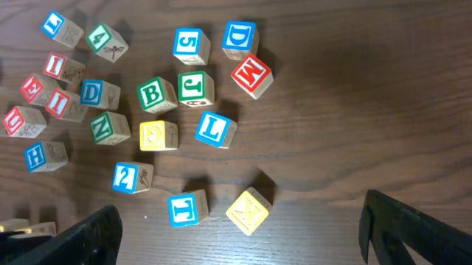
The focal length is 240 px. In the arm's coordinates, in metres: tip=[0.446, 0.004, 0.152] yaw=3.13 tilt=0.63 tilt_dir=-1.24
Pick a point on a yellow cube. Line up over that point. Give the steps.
Yellow cube: at (248, 212)
Spot straight below the gripper: (270, 189)
Offset right in the image ≈ -0.019 m
Offset up in the image ≈ -0.019 m
Image right, in the arm's axes = (cos(yaw), sin(yaw)) = (cos(3.13), sin(3.13)) = (-1.000, 0.012)
Image up, in the arm's axes = (-sin(yaw), cos(yaw)) = (-0.012, -1.000)
Move = offset right × image right + offset up × image up = -0.019 × (-1.000, 0.012) + (-0.019) × (-0.012, -1.000) = (0.019, 0.019) m
Target = tip + move = (0.446, 0.004) + (0.019, 0.019) = (0.465, 0.023) m
Distance to move = √(0.019² + 0.019²) = 0.027 m
Lined up to begin with (within 0.02 m)? 0.027 ≥ 0.02, so no
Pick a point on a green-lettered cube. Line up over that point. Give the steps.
Green-lettered cube: at (195, 81)
Spot straight below the gripper: (270, 189)
Offset right in the image ≈ -0.071 m
Offset up in the image ≈ 0.110 m
Image right, in the arm's axes = (cos(yaw), sin(yaw)) = (cos(3.13), sin(3.13)) = (-1.000, 0.012)
Image up, in the arm's axes = (-sin(yaw), cos(yaw)) = (-0.012, -1.000)
Move = offset right × image right + offset up × image up = -0.071 × (-1.000, 0.012) + 0.110 × (-0.012, -1.000) = (0.070, -0.111) m
Target = tip + move = (0.446, 0.004) + (0.070, -0.111) = (0.516, -0.107) m
Distance to move = √(0.070² + (-0.111)²) = 0.131 m
Lined up to begin with (within 0.02 m)? 0.131 ≥ 0.02, so no
